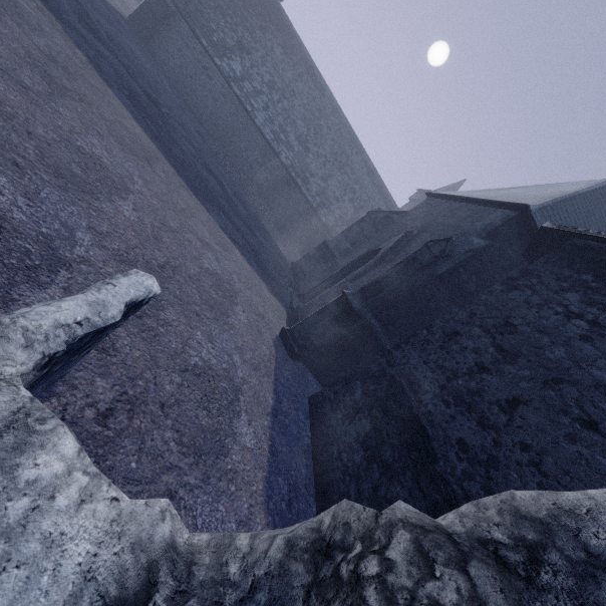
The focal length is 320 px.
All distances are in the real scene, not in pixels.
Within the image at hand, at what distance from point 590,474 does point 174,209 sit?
9172 millimetres

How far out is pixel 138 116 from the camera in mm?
10134

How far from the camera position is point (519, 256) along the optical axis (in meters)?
9.31

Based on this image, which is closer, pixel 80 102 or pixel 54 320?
pixel 54 320

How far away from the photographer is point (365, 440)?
6.29 metres

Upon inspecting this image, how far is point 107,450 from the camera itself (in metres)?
3.17

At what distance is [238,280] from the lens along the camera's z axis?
366 inches

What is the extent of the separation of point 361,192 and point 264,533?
2749 centimetres

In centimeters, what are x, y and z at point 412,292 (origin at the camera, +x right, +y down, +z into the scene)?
(329, -32, 962)

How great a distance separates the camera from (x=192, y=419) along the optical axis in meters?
4.41

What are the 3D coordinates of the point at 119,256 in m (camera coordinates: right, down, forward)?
(-2.93, -0.75, 5.13)

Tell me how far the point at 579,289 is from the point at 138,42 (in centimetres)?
2338

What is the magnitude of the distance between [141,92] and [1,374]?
14.7 metres

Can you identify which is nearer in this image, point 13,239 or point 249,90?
point 13,239

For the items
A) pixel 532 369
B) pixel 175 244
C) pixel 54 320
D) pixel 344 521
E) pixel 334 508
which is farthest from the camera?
pixel 175 244

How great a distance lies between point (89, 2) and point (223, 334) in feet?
53.9

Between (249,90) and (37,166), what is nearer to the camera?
(37,166)

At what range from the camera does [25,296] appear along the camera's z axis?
336 centimetres

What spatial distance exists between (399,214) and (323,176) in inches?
414

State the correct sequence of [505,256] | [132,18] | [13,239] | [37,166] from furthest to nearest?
[132,18]
[505,256]
[37,166]
[13,239]

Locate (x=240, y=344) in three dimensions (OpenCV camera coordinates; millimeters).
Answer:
(-1372, 906, 7015)

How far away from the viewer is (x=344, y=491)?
5.72 metres

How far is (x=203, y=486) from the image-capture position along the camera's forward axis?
3.92 m
